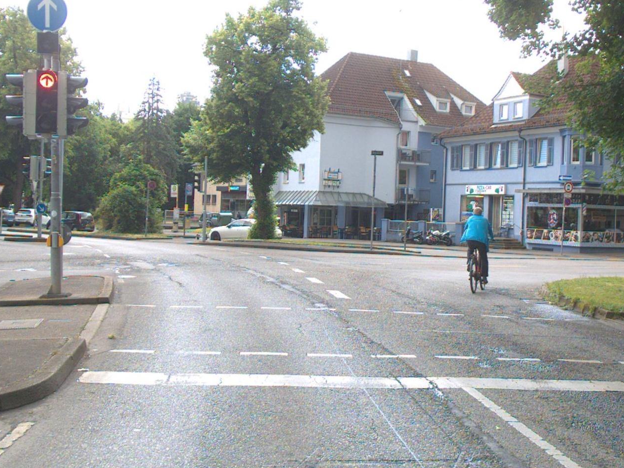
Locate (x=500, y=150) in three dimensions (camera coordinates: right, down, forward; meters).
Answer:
(12.44, -5.23, 52.37)

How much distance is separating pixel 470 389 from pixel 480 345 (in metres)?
2.54

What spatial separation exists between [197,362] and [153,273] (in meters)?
11.6

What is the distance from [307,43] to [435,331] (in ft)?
92.0

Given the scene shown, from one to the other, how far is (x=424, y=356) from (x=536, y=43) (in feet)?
46.2

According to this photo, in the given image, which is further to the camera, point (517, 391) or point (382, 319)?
point (382, 319)

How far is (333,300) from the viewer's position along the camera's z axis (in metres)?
13.8

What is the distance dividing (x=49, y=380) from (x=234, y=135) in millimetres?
34547

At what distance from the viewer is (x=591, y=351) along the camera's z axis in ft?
31.3

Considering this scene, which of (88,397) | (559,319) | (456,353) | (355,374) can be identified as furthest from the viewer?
(559,319)

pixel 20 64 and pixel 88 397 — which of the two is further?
pixel 20 64

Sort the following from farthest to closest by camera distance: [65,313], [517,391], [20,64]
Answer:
[20,64], [65,313], [517,391]

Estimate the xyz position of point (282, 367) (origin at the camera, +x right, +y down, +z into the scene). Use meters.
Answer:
(-0.28, 1.25, 7.90)

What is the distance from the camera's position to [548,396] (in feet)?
22.7

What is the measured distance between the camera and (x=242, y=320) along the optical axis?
11.2 m

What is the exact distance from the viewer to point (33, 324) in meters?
10.3

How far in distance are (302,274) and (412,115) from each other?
45544 millimetres

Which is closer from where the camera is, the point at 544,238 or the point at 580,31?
the point at 580,31

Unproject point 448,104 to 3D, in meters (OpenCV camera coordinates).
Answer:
(11.11, -10.05, 64.89)

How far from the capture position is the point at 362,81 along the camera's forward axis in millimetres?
63391

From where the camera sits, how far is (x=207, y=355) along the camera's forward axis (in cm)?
848

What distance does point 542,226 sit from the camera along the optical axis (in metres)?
51.0

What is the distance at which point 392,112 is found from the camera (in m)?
61.7
